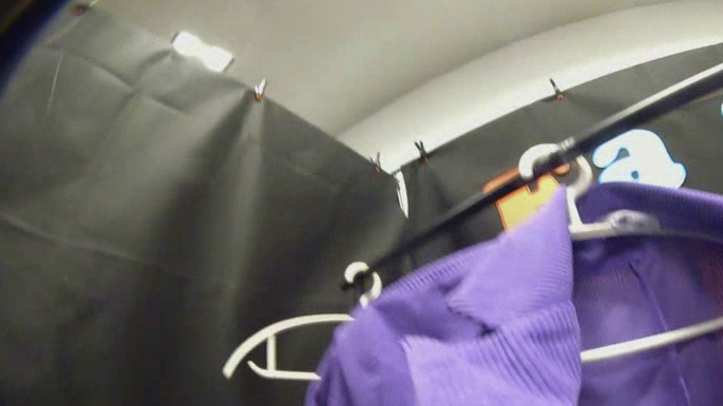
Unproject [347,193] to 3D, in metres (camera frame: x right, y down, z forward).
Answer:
(-0.044, -0.034, 1.053)

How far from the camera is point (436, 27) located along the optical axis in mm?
2163

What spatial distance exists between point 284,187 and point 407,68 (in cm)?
212.4

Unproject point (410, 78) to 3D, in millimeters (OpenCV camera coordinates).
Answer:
(332, -1192, 2653)

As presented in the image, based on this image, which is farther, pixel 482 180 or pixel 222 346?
pixel 482 180

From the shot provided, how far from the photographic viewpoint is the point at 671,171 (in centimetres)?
51.9

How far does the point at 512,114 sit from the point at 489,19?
1631 millimetres

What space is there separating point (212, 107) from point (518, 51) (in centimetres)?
237.1

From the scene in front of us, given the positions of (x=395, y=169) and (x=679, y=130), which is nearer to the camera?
(x=679, y=130)

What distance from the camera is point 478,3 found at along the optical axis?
1.93m

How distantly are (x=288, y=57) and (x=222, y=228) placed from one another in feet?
6.96

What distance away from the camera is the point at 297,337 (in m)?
0.62

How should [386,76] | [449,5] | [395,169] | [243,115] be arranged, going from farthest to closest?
1. [386,76]
2. [449,5]
3. [395,169]
4. [243,115]

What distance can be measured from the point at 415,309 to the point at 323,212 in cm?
72.4

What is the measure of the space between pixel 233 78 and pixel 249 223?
55.2cm

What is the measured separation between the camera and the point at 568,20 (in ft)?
6.46

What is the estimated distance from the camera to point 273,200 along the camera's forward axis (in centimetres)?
81.2

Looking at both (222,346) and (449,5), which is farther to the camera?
(449,5)

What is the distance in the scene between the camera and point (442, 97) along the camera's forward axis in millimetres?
2542

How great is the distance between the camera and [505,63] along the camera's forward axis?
226.1cm

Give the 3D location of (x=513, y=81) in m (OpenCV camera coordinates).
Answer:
(0.997, -1.032, 2.106)

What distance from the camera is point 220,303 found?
1.826 feet

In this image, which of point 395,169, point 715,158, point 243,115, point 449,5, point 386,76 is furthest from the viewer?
point 386,76
